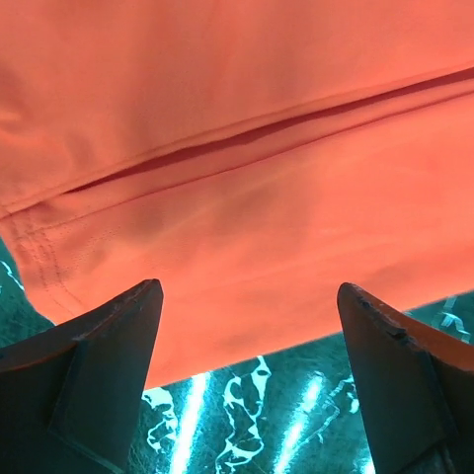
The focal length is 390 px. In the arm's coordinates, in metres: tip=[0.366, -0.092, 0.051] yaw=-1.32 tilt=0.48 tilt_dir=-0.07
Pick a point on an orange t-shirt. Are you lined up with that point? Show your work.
Orange t-shirt: pixel (256, 155)
Spot straight below the gripper: (237, 249)
Gap right in the image ≈ 0.008 m
Gap up in the image ≈ 0.044 m
Image right, in the arm's axes = (cos(yaw), sin(yaw)) = (cos(-1.32), sin(-1.32)) = (0.248, -0.969)
Image up, in the arm's axes = (-sin(yaw), cos(yaw)) = (0.969, 0.248)
Move = gap right * image right + gap up * image up = 0.008 * (0.248, -0.969) + 0.044 * (0.969, 0.248) = (0.045, 0.003) m
Target = tip + move = (0.366, -0.092) + (0.045, 0.003) = (0.411, -0.089) m
Length of the move = sqrt(0.045^2 + 0.003^2) = 0.045 m
Lined up (within 0.02 m)? 0.045 >= 0.02, so no
